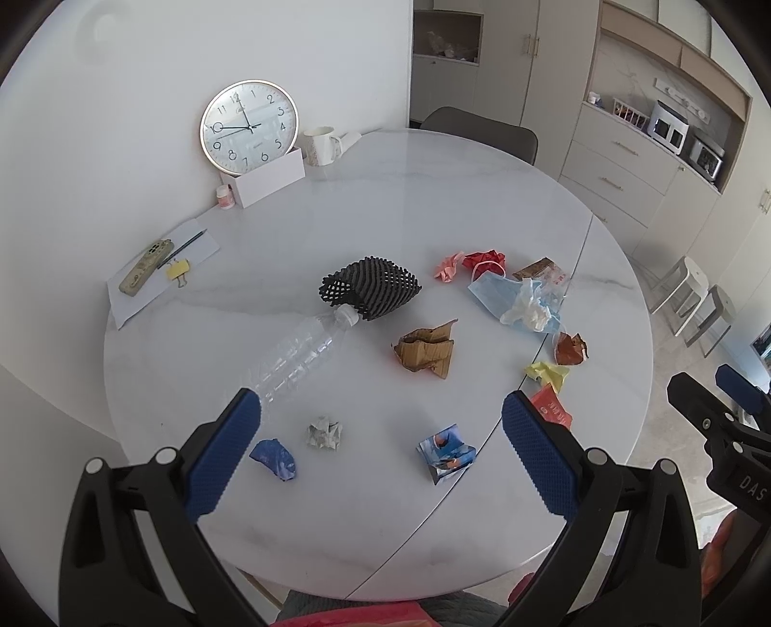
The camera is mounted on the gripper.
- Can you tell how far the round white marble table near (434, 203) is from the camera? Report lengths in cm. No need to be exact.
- About 62 cm.
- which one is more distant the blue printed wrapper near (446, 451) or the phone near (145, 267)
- The phone.
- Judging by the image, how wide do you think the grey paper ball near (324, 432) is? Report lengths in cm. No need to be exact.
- About 4 cm.
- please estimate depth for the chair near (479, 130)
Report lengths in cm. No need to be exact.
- About 89 cm.
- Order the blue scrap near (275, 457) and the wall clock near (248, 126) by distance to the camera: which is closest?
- The blue scrap.
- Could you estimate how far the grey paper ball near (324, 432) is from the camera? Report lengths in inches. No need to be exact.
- About 12 in.
